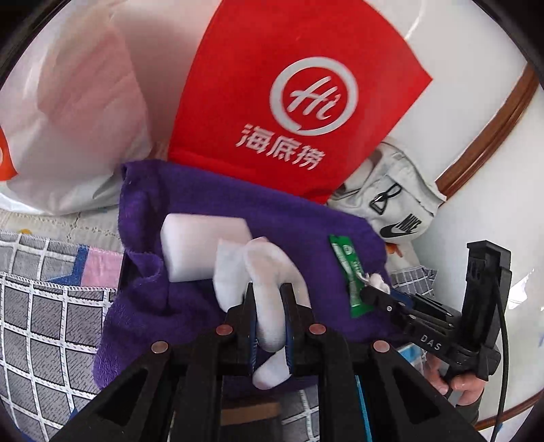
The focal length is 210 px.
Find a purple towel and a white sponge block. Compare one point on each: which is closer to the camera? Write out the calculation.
Purple towel: pixel (153, 309), depth ≈ 12.4 cm
White sponge block: pixel (189, 238), depth ≈ 15.4 cm
Comparison: 12.4 < 15.4
Answer: purple towel
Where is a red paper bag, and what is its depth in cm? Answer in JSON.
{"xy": [293, 89], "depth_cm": 15.0}
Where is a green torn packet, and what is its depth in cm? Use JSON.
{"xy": [342, 246], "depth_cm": 30.3}
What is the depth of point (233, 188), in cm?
22.4
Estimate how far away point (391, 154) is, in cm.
26.1
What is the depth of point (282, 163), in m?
0.222
